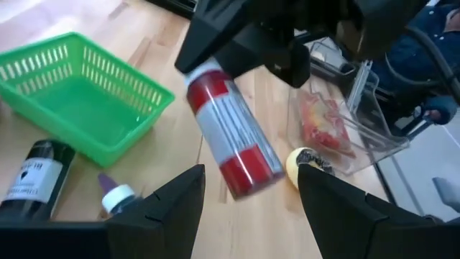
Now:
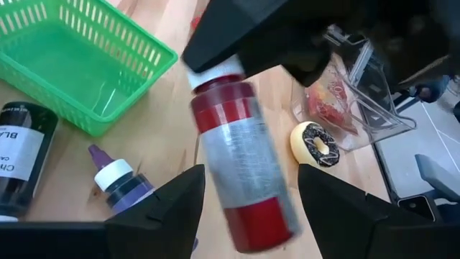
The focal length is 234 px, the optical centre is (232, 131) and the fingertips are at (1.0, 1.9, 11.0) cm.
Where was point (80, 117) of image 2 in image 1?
[93, 150]
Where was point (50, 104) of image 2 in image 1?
[69, 141]
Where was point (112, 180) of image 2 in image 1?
[116, 202]
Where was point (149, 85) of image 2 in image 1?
[151, 118]
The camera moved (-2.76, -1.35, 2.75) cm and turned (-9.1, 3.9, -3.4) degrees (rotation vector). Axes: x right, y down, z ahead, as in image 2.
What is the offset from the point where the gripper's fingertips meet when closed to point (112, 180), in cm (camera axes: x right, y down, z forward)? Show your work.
In image 1: (116, 202)
Lens distortion: small
Without the rotation = (116, 202) rotated by (9.1, -3.9, 3.4) degrees = (97, 157)
Parallax in y = 157 − 180 = -23 px
Pixels from centre = 157 − 131 = 26 px
Depth = (focal length × move down − pixels from centre × move ahead) / parallax = (234 × (-1.35) − 26 × 2.75) / (-23) = (-315.9 − 71.5) / (-23) = -387.4 / (-23) = 16.8 cm
Right of the camera = (x − centre x) × depth / focal length = (112 − 232) × 16.8 / 234 = -8.6 cm
Down from the camera = (y − centre y) × depth / focal length = (180 − 131) × 16.8 / 234 = 3.5 cm
From the fingertips = (right, down, depth) − fingertips = (-8.6, 3.5, 16.8) − (1.0, 1.9, 11.0) = (-9.6, 1.6, 5.8) cm
Between the fingers? no
